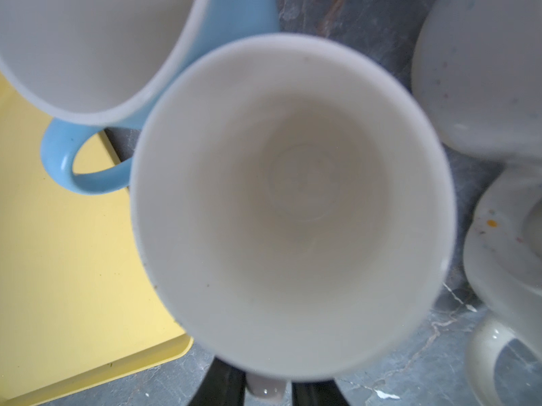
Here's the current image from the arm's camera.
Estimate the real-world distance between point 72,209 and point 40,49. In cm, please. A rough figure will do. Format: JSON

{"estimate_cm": 18}

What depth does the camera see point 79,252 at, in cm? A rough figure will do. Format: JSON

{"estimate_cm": 21}

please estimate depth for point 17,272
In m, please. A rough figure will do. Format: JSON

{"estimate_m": 0.24}

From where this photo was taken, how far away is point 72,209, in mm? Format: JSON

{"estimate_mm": 206}

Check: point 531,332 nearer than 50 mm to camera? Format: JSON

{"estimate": false}

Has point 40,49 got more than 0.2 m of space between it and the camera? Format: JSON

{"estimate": false}

